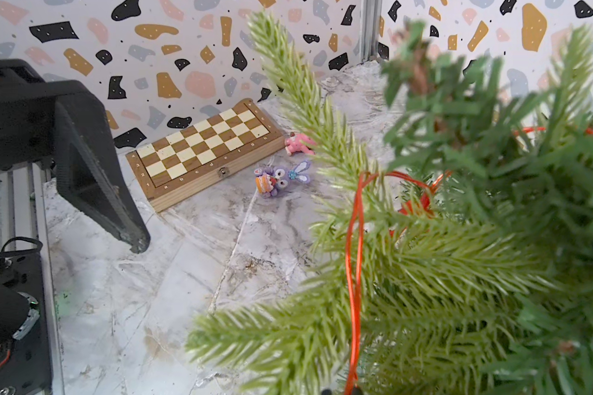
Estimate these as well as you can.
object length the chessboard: 24.3 centimetres
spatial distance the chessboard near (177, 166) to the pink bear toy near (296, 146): 20.1 centimetres
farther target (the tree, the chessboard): The chessboard
